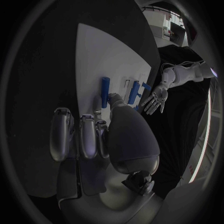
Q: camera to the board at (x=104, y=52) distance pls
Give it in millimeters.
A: around 74 millimeters
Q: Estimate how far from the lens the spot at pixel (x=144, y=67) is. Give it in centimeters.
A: around 17.9 centimeters
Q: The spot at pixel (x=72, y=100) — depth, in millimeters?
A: around 86 millimeters
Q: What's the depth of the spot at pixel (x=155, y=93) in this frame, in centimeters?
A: around 29.4 centimeters
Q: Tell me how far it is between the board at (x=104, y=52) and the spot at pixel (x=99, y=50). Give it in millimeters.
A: around 9 millimeters
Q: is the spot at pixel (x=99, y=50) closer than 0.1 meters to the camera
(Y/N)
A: Y
